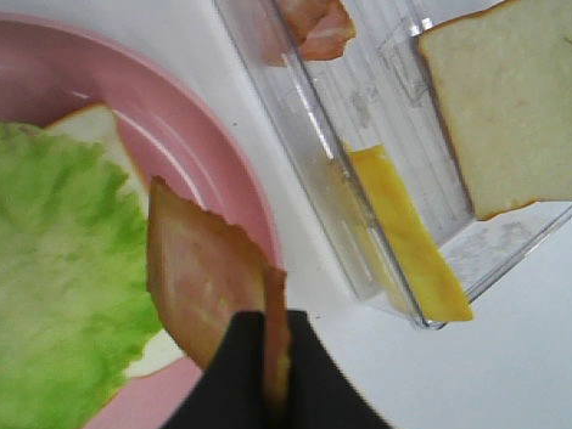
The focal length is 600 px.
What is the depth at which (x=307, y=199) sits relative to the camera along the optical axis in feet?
0.98

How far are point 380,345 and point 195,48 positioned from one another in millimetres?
176

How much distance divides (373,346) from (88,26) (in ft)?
0.67

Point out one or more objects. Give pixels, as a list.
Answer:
- bacon strip (201, 284)

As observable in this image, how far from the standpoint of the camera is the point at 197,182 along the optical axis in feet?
0.84

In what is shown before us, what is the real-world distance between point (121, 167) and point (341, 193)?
0.09m

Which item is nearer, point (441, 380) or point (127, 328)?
point (127, 328)

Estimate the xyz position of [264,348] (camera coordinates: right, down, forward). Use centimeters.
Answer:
(-0.4, 2.2, 10.1)

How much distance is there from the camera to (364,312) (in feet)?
1.02

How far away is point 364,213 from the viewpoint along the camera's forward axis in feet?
0.83

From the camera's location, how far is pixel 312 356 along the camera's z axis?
0.321 ft

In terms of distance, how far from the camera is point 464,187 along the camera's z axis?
34.3cm

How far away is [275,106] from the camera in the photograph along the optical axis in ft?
0.94

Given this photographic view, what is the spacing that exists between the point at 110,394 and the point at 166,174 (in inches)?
3.50

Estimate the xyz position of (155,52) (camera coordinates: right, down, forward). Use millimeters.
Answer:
(-58, -72, 264)

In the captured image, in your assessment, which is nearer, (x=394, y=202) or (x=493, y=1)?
(x=394, y=202)

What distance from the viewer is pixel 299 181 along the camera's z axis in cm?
29.5

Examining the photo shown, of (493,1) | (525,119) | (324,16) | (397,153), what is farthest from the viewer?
(493,1)
